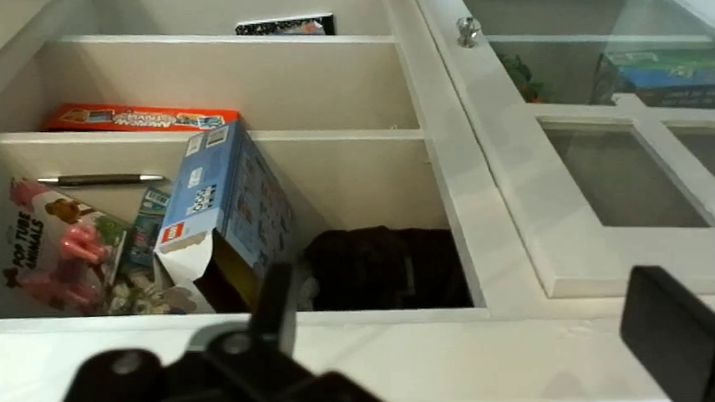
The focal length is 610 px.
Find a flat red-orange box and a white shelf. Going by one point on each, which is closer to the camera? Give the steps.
Flat red-orange box: pixel (138, 119), depth ~ 89.8 cm
White shelf: pixel (354, 177), depth ~ 70.4 cm
Comparison: 70.4 < 89.8
Closer: white shelf
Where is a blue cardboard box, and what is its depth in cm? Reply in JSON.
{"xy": [229, 202], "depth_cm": 54.3}
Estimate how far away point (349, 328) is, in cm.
37.8
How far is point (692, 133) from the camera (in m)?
0.638
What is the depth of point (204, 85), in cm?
92.2
